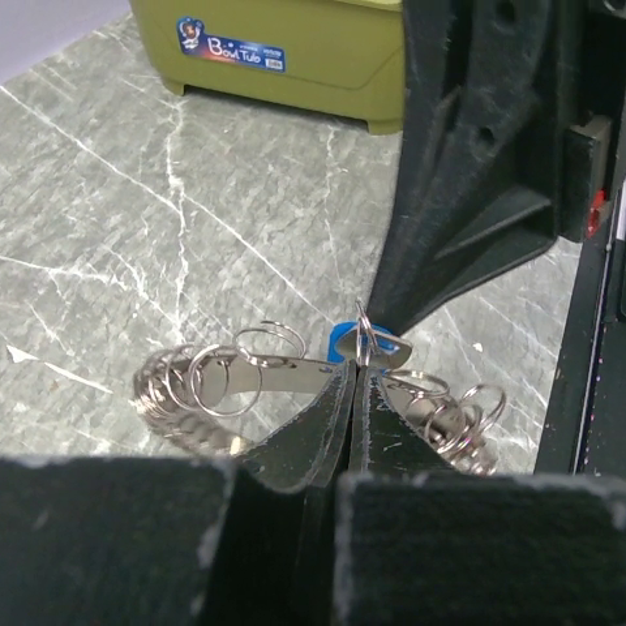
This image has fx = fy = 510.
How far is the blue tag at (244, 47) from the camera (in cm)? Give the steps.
Actual size ≈ 11.9 cm
Edge pixels: (178, 34), (284, 55)
Size in the image = √((284 - 178)² + (55 - 34)²) = 108 px
Distance = focal length × actual size / size in the image = 510 × 11.9 / 108 = 56.2 cm
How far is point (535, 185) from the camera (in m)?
0.179
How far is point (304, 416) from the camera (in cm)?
10.2
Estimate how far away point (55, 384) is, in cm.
39.8
